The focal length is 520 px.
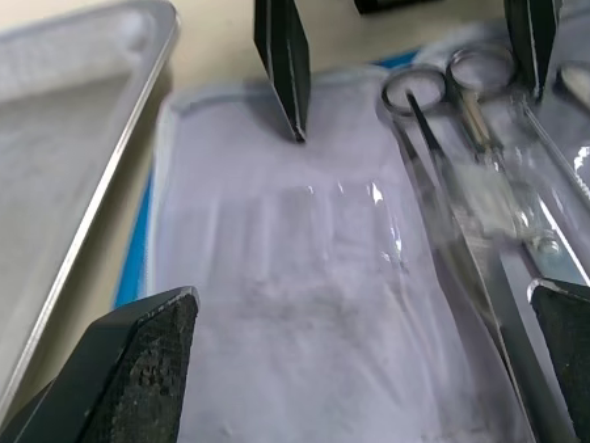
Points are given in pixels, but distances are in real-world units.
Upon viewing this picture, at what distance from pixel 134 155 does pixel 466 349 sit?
0.14m

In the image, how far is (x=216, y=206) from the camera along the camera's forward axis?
149mm

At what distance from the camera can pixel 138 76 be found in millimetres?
204

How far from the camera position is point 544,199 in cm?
12.0

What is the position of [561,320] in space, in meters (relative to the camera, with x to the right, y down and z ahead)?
(0.047, 0.017, 0.088)

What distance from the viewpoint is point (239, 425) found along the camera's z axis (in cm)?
10.5

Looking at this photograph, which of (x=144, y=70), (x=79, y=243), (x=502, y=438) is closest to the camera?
(x=502, y=438)

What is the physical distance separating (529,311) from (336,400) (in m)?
0.04

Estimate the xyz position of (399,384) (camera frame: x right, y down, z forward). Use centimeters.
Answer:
(2.1, 3.3, 10.4)

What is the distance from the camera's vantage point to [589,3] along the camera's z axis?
6.35 inches

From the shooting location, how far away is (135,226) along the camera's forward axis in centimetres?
15.8

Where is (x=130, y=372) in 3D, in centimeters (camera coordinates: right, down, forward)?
(-2.2, 2.1, 7.0)

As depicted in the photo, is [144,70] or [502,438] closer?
[502,438]

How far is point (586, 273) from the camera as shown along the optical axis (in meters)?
0.10

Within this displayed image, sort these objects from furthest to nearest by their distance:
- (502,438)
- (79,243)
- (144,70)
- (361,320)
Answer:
(144,70)
(79,243)
(361,320)
(502,438)

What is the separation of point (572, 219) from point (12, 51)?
0.27 meters

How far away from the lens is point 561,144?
13.0cm

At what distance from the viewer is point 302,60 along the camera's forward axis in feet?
0.59

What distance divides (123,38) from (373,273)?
0.607 feet

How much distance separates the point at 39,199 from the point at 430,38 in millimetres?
156

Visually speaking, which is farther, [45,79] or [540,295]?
[45,79]

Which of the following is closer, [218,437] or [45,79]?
[218,437]

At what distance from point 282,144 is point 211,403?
82mm
